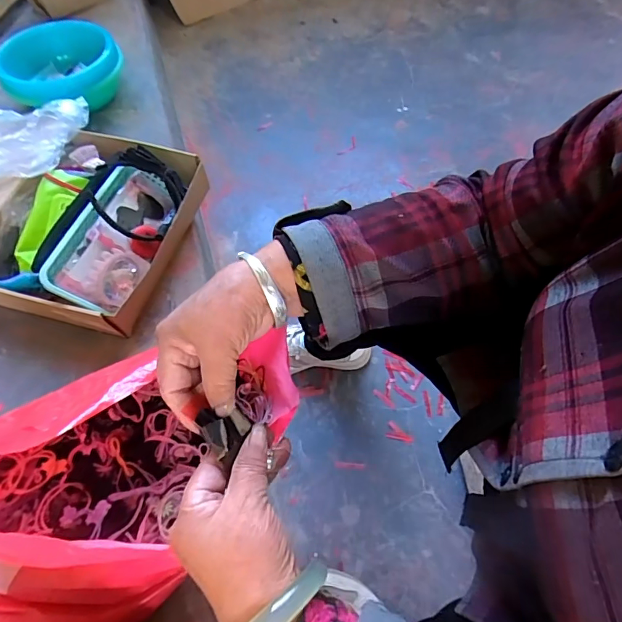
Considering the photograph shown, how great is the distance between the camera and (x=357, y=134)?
3.813 feet

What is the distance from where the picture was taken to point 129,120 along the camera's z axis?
0.973 m

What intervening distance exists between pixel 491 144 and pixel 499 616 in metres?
1.067

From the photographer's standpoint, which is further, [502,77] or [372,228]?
[502,77]

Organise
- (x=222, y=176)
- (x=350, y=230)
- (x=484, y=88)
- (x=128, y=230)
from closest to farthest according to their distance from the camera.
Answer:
(x=350, y=230) < (x=128, y=230) < (x=222, y=176) < (x=484, y=88)

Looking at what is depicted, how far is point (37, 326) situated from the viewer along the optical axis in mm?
732

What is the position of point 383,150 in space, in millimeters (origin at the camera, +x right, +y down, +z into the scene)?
(198, -437, 1135)

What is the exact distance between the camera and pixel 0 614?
1.568 ft

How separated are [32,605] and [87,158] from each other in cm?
67.1

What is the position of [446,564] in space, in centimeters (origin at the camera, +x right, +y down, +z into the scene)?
(21.5, 39.7, 69.5)

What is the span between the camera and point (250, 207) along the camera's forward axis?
3.536 ft

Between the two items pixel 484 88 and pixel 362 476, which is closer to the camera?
pixel 362 476

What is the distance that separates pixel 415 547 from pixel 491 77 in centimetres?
134.2

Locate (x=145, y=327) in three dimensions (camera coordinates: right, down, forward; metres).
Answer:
(-0.261, 0.024, 0.713)

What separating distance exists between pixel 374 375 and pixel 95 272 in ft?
1.669

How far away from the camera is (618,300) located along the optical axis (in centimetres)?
22.9

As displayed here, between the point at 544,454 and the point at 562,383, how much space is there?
1.67 inches

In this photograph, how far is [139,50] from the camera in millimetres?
1087

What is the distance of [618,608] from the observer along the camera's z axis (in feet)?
0.644

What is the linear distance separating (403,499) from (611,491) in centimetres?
58.1

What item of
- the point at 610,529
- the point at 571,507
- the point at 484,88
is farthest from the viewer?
the point at 484,88

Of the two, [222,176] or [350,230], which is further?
[222,176]

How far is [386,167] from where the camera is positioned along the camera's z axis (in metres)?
1.111
